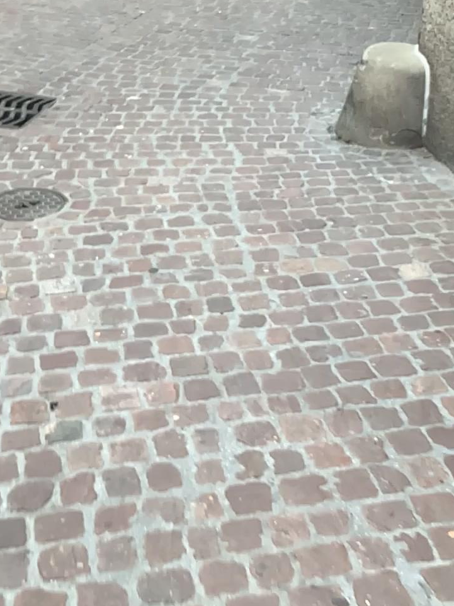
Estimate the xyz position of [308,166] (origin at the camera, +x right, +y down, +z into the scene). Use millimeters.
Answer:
(332, -548, 4048)

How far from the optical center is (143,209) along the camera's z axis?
367 cm

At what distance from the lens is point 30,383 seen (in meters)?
2.67

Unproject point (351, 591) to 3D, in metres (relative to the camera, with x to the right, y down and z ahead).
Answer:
(0.24, 0.55, 2.03)

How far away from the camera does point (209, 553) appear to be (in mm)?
2121

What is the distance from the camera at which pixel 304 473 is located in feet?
7.70

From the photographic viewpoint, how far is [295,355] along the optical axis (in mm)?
2799

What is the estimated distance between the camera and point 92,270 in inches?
127

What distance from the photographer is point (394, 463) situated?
93.5 inches

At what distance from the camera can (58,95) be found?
488cm

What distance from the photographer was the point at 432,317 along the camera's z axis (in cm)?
297

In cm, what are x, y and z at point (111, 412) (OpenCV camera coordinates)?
(-29, 27, 256)
